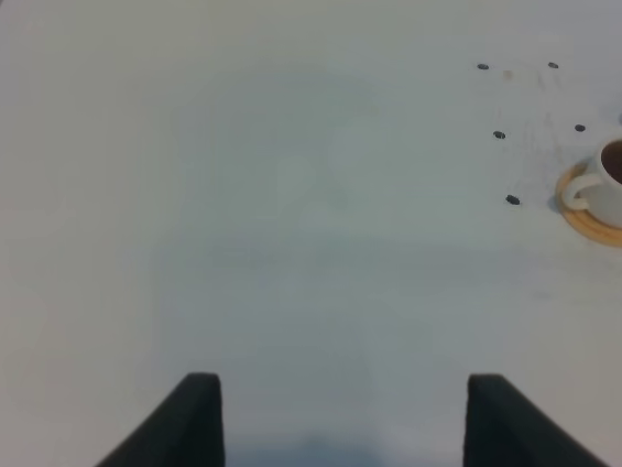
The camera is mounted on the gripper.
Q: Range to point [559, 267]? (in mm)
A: About 389 millimeters.
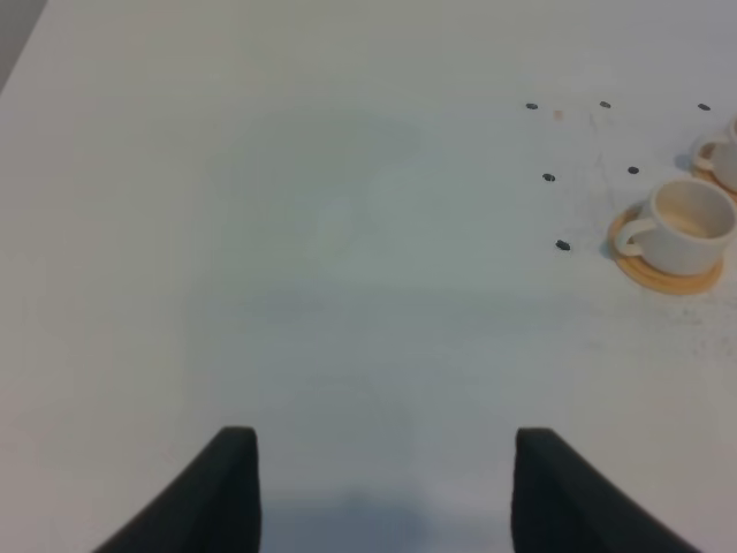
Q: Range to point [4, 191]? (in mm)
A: About 431 millimeters.
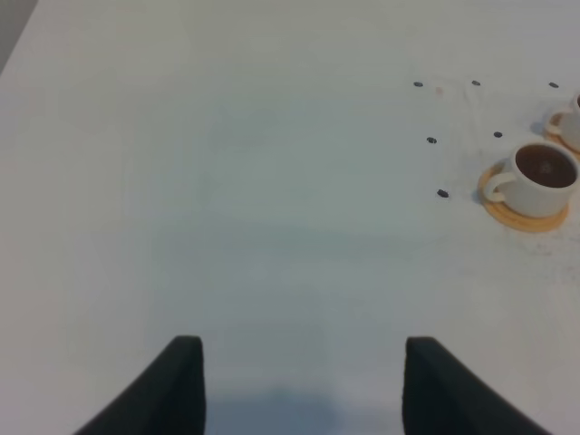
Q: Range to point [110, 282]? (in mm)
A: About 362 millimeters.
